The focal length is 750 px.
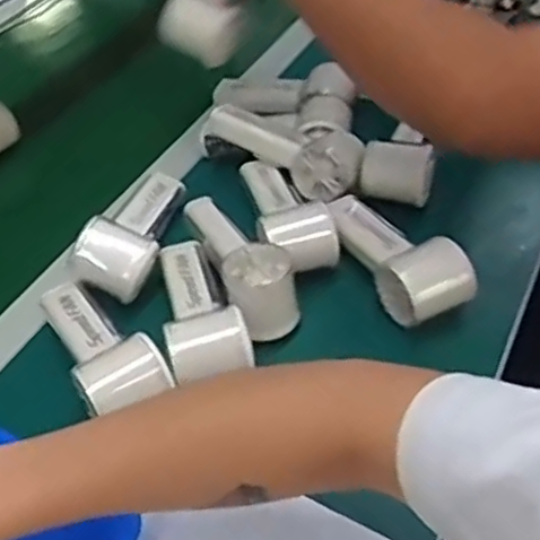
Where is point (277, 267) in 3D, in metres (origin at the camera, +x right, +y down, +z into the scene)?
(0.005, -0.002, 0.581)

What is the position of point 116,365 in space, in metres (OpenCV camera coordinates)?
(-0.105, 0.066, 0.510)

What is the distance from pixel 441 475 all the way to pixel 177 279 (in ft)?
1.087

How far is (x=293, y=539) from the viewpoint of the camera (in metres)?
0.467

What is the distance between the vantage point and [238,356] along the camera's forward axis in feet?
1.721

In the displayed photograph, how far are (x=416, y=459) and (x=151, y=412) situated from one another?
0.143 meters

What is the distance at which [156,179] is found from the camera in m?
0.695

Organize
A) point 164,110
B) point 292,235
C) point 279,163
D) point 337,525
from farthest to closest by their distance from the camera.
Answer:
point 164,110 → point 279,163 → point 292,235 → point 337,525

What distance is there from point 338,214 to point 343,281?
6.1 centimetres

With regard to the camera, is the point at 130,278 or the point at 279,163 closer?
the point at 130,278

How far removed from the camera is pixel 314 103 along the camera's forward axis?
2.491 feet

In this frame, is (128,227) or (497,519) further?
(128,227)

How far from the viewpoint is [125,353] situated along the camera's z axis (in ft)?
1.699

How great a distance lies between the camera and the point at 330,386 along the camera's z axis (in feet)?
1.279

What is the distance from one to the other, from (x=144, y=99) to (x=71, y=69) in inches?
33.51

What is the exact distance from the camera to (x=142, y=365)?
20.17 inches

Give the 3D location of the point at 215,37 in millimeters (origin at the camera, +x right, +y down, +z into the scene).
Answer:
(-52, -221, 709)

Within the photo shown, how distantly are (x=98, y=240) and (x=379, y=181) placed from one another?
10.42 inches

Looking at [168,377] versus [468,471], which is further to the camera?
[168,377]

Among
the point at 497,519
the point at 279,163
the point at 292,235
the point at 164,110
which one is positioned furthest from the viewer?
the point at 164,110

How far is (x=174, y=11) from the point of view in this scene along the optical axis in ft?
2.346

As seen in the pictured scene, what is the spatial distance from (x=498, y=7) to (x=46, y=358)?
61.0 centimetres

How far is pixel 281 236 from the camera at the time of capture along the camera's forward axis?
23.71 inches
